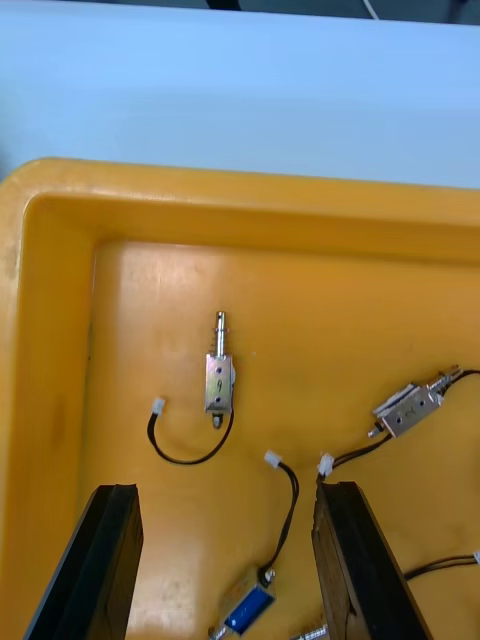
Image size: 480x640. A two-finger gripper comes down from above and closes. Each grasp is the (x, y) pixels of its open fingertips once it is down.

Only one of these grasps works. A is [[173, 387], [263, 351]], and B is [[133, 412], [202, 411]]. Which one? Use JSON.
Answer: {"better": "A", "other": "finger_hits_object"}

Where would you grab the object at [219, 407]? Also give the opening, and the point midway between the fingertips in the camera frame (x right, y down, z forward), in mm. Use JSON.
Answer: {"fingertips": [[188, 368], [253, 369]], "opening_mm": 35, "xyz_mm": [-5, 32, 216]}

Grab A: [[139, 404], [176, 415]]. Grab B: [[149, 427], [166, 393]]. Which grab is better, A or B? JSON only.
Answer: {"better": "A", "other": "finger_hits_object"}

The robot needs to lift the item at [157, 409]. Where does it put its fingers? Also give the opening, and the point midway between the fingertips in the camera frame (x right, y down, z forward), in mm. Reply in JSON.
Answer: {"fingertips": [[131, 415], [180, 426]], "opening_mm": 28, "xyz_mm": [-41, 61, 217]}

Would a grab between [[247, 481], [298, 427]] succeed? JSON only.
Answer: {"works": true}

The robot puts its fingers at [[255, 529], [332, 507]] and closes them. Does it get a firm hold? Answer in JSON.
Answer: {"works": false, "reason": "slips"}

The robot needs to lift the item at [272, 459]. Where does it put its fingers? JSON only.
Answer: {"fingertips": [[248, 488], [321, 454]]}

